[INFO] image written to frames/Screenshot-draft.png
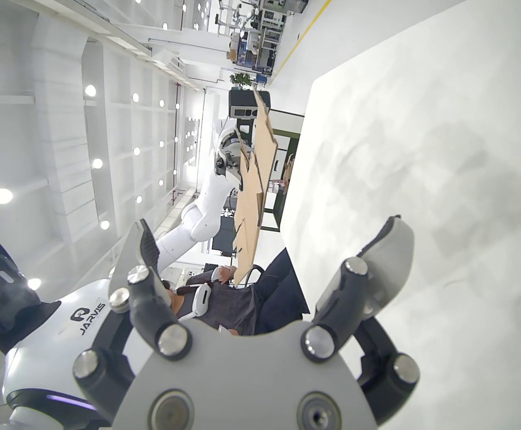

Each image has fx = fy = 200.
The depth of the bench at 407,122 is 0.26 meters.
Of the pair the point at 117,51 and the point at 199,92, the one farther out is the point at 199,92.
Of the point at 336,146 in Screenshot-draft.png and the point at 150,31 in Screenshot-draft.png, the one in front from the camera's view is the point at 336,146 in Screenshot-draft.png.
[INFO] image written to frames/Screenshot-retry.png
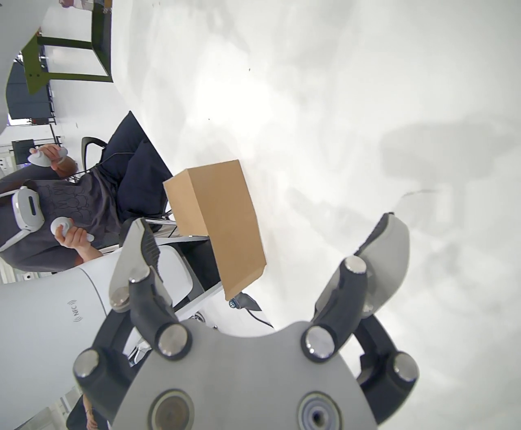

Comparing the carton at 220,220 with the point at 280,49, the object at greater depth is the carton at 220,220.
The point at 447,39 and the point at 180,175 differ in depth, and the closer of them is the point at 447,39.
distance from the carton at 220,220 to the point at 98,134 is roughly 3.09 meters
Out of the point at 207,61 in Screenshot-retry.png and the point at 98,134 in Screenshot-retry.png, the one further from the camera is the point at 98,134 in Screenshot-retry.png.
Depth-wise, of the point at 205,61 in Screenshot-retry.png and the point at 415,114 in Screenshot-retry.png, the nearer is the point at 415,114 in Screenshot-retry.png.
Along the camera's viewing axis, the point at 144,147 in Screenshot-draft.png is 6.11 meters out.
